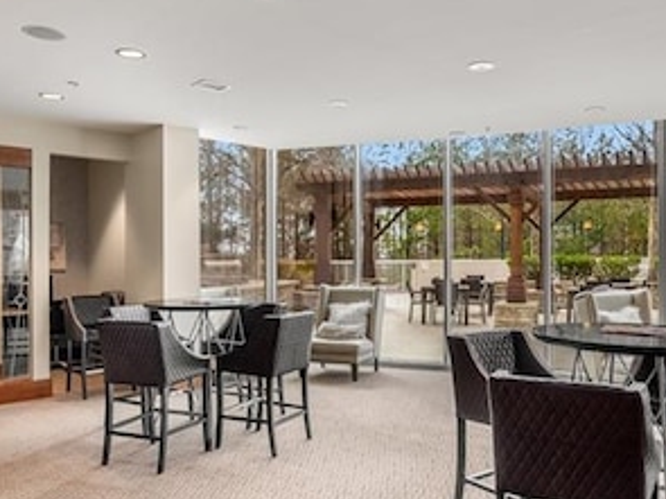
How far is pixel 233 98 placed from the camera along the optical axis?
18.0ft

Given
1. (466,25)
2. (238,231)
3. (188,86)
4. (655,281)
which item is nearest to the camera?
(466,25)

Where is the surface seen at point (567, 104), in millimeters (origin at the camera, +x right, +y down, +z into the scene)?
(1910, -1173, 5509)

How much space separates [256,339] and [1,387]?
286 centimetres

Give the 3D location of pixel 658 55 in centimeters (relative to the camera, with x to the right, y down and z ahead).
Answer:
(198, -118, 410)

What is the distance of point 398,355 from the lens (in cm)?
789

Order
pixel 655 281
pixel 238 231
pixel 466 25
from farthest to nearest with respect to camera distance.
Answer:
1. pixel 238 231
2. pixel 655 281
3. pixel 466 25

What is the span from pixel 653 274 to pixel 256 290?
444cm

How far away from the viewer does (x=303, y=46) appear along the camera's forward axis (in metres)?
4.06

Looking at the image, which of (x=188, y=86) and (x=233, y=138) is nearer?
(x=188, y=86)

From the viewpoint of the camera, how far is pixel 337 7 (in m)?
3.38

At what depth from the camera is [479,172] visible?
24.9 ft

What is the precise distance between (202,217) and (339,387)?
237 cm

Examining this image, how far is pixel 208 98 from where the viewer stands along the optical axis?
18.1 ft

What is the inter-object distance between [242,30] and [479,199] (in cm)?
443

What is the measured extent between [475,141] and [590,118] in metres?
1.66

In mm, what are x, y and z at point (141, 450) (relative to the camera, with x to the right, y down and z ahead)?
(-1243, 1311, 4704)

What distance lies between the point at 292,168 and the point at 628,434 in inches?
262

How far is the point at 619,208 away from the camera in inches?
268

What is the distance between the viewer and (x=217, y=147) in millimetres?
7846

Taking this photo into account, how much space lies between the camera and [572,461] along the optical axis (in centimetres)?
221

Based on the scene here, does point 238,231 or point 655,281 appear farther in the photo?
point 238,231

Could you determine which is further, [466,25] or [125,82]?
[125,82]
